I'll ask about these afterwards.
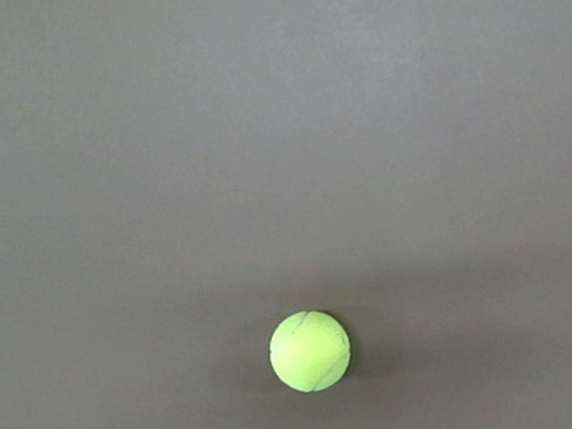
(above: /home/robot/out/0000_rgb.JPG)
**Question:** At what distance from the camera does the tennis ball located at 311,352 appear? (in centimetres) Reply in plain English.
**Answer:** It's about 51.0 centimeters away.

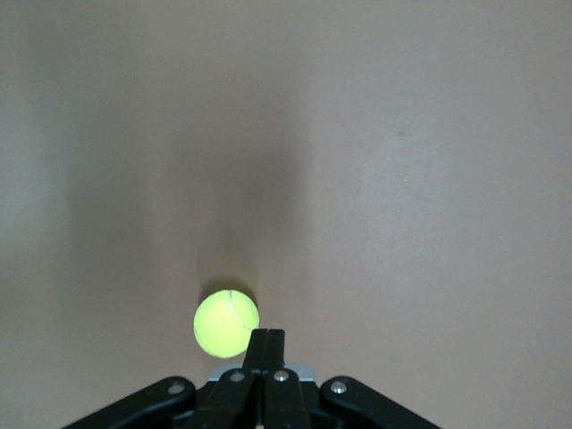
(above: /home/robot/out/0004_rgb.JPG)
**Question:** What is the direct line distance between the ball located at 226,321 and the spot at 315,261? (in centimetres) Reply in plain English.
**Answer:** That's roughly 10.6 centimeters.

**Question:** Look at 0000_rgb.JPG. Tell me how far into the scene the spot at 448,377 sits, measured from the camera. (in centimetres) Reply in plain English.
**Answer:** Around 54.2 centimeters.

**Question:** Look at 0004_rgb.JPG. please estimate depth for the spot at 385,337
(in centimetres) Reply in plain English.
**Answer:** Around 35.9 centimeters.

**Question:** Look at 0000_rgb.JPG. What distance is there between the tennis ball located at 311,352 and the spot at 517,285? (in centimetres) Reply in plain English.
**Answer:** Close to 18.0 centimeters.

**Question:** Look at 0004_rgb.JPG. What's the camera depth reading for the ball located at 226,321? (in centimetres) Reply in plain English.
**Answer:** That's 32.6 centimeters.

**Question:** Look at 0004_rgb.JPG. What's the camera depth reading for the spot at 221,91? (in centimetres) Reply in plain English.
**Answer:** It's 33.3 centimeters away.

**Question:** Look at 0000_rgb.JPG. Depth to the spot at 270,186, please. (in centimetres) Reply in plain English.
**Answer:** I'd say 54.2 centimeters.

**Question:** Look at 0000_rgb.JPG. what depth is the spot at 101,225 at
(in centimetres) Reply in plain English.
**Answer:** The camera is 56.6 centimeters from the spot at 101,225.

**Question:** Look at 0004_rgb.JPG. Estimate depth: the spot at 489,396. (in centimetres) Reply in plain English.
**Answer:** Somewhere near 35.8 centimeters.

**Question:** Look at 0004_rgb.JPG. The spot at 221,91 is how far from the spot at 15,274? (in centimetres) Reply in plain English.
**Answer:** Around 32.0 centimeters.

